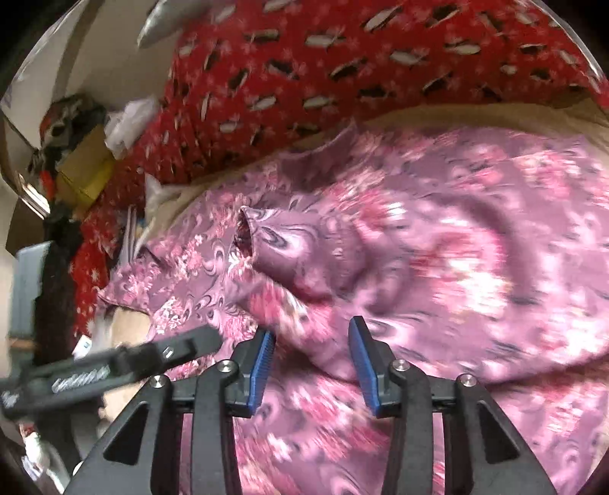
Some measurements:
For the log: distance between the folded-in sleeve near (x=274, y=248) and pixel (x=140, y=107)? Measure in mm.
approx 608 millimetres
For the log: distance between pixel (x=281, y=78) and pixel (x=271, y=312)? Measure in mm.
approx 316 millimetres
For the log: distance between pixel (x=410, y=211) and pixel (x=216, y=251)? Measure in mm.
approx 192 millimetres
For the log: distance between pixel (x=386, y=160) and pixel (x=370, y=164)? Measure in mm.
approx 14 millimetres
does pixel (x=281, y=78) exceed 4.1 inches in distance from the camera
Yes.
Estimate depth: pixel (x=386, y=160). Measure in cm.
I'd say 17.6 centimetres.
